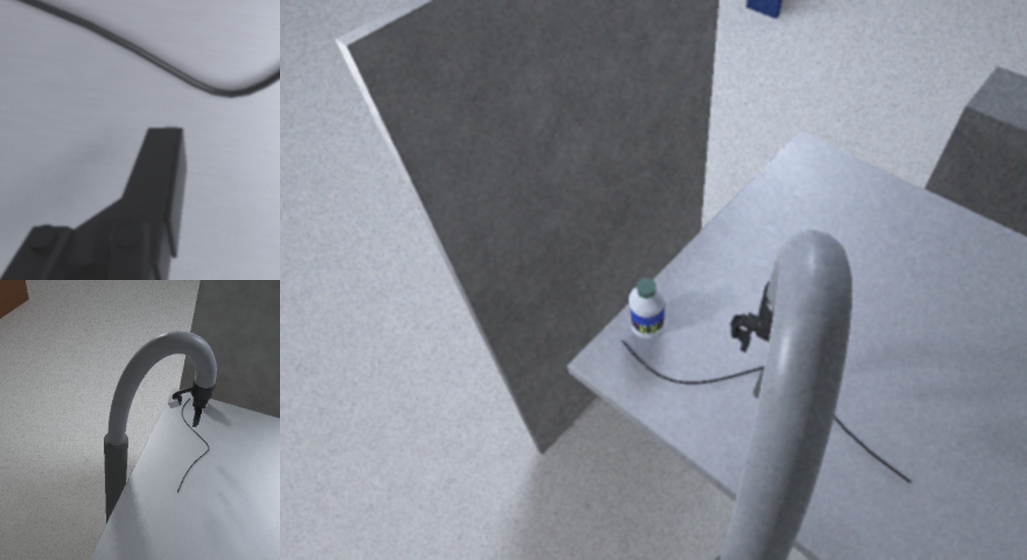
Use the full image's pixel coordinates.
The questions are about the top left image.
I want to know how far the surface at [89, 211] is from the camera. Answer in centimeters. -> roughly 33.2 centimeters
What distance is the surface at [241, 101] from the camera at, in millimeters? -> roughly 240 millimeters
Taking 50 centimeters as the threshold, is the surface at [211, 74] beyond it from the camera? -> nope
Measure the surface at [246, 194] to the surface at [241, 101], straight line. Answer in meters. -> roughly 0.084 meters
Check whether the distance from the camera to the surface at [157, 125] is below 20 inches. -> yep
